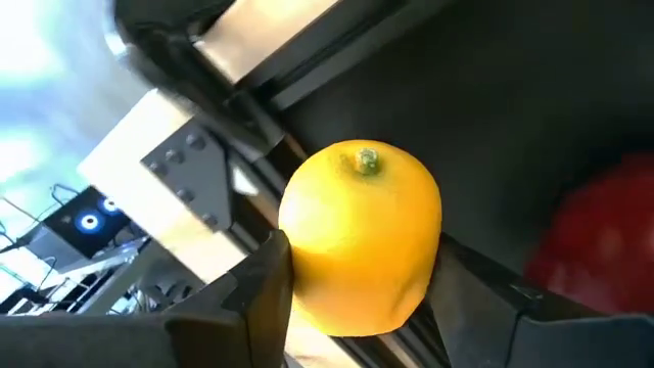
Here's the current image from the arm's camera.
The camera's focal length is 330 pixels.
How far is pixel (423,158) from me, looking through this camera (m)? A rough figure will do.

It's about 0.15 metres away.

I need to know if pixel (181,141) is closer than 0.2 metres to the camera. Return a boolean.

true

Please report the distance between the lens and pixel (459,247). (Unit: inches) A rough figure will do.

About 4 inches from the camera.

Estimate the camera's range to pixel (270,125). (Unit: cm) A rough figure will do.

About 14 centimetres from the camera.

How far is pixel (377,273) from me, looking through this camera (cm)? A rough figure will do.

The camera is 9 centimetres from pixel (377,273).

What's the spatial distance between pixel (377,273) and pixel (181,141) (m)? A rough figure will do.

0.12 metres

